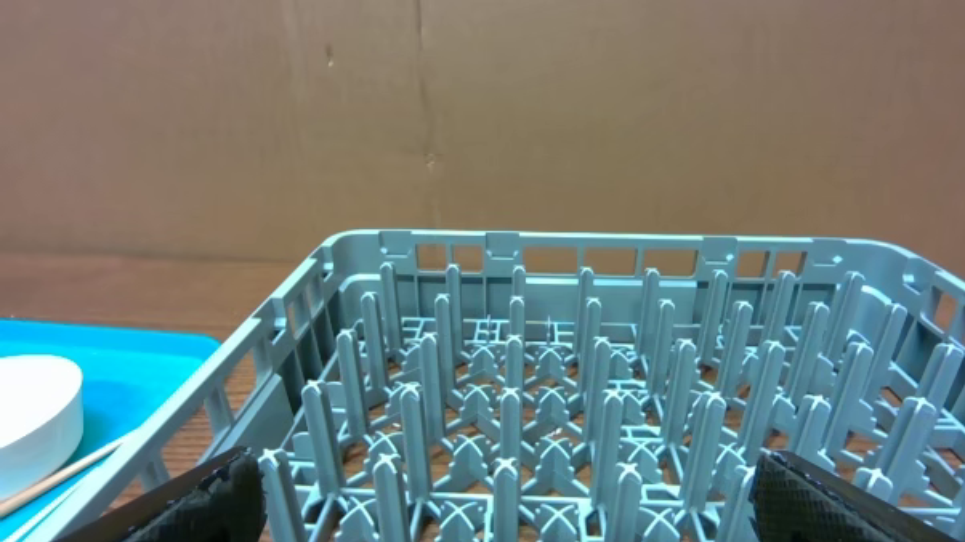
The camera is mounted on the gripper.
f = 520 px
- How far sideways must you move the gripper to be aligned with the cup, in millimetres? Number only. Count right as positive.
= -286
- Figure out the distance from the fingertips to the rack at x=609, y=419. Measure in millimetres. Number only.
= 185
